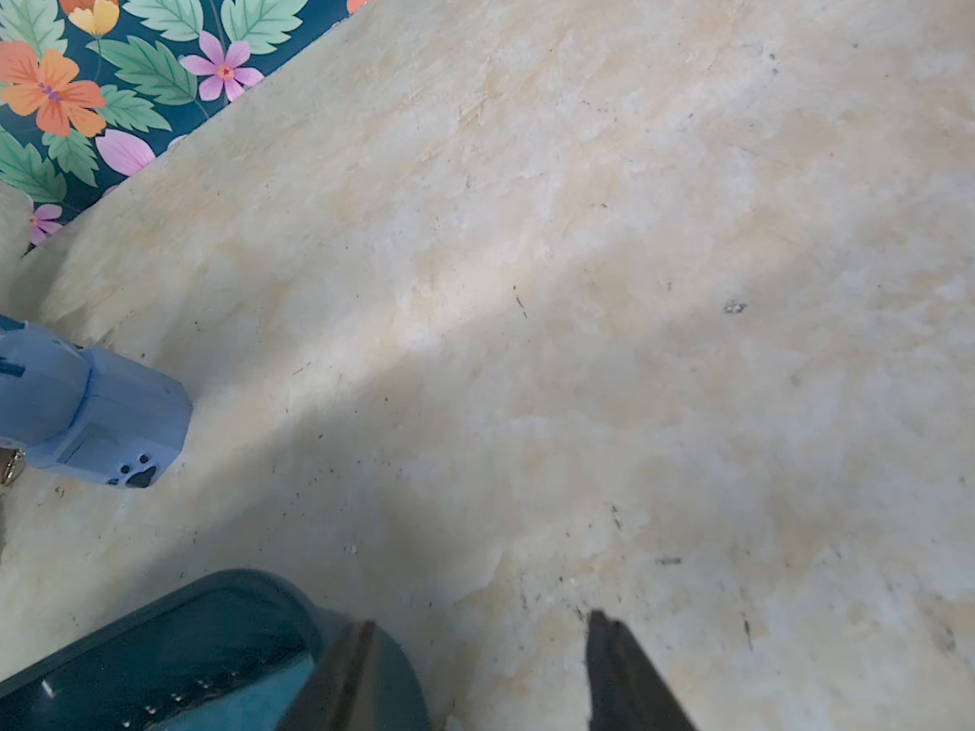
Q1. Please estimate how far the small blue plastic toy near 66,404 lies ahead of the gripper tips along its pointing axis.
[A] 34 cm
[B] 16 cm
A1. B

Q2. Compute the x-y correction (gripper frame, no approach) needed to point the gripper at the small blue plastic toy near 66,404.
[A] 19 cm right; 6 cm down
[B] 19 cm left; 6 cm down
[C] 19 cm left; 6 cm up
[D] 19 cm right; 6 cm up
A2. B

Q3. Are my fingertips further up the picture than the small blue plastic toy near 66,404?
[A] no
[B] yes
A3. A

